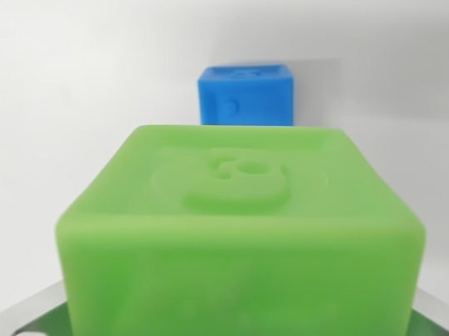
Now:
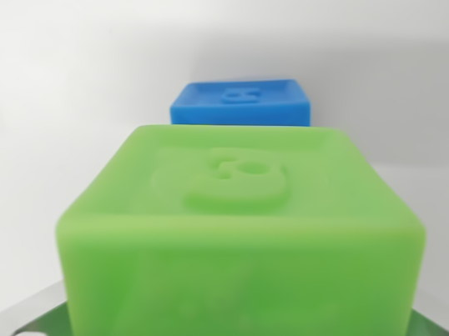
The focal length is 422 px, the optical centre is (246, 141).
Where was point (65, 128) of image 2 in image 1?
[115, 101]
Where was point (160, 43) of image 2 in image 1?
[187, 37]
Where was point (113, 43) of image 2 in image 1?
[152, 37]
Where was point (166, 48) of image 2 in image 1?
[191, 41]
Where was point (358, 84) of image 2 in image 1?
[332, 68]
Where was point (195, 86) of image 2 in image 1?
[212, 69]
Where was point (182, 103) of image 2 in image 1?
[206, 78]
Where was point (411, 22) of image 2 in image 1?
[370, 23]
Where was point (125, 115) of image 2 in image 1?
[159, 91]
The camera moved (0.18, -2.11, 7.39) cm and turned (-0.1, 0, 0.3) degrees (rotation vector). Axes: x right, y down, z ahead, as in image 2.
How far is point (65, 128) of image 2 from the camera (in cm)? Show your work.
Same point in image 1: (115, 101)
Lens distortion: small
Without the rotation = (115, 101) rotated by (0.1, 0, -0.3) degrees = (115, 101)
Shift in x = 115 - 65 = 50 px
Pixels from centre = 115 - 246 = -131 px
Depth = (focal length · move right - pixels from centre · move ahead) / shift = (422 · 0.18 - (-131) · 7.39) / 50 = (75.96 - (-968.09)) / 50 = 1044.05 / 50 = 20.9 cm
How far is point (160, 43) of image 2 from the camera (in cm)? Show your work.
Same point in image 1: (187, 37)
Lens distortion: small
Without the rotation = (187, 37) rotated by (0.1, 0, -0.3) degrees = (186, 37)
Shift in x = 186 - 160 = 26 px
Pixels from centre = 186 - 246 = -60 px
Depth = (focal length · move right - pixels from centre · move ahead) / shift = (422 · 0.18 - (-60) · 7.39) / 26 = (75.96 - (-443.4)) / 26 = 519.36 / 26 = 20.0 cm
